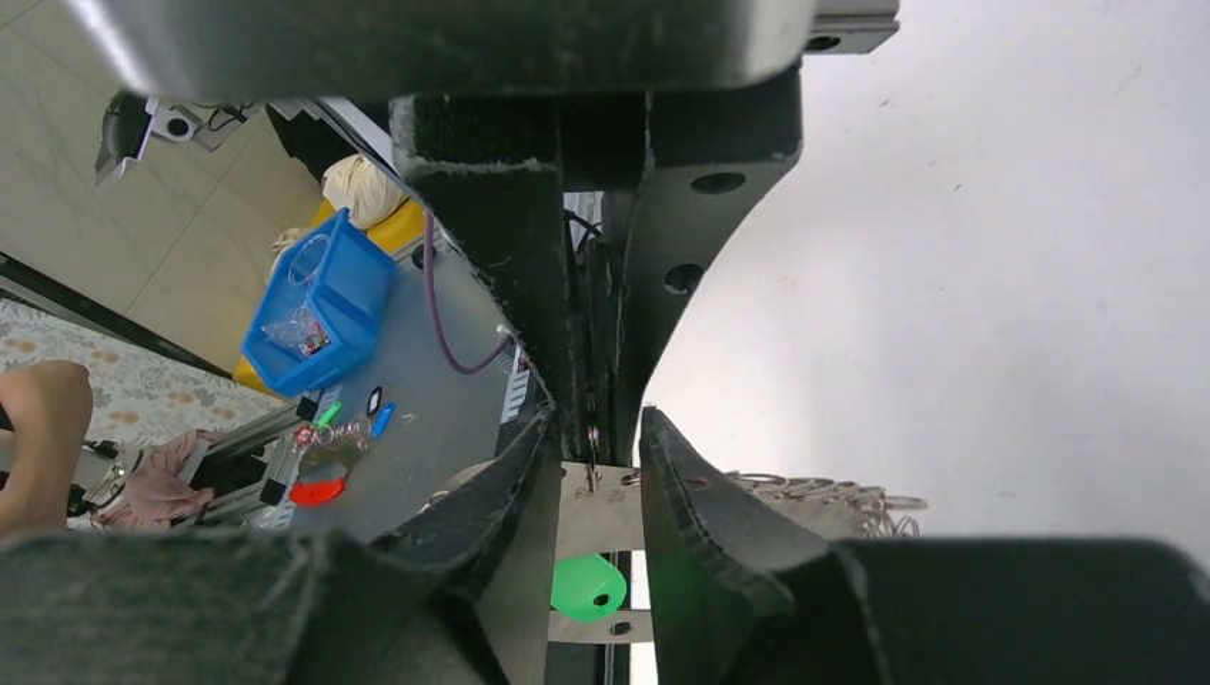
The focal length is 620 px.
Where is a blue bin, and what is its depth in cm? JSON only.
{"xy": [350, 267], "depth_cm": 87.3}
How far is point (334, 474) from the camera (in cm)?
72.1
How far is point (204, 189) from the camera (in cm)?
257.1
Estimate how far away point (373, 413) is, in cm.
74.7
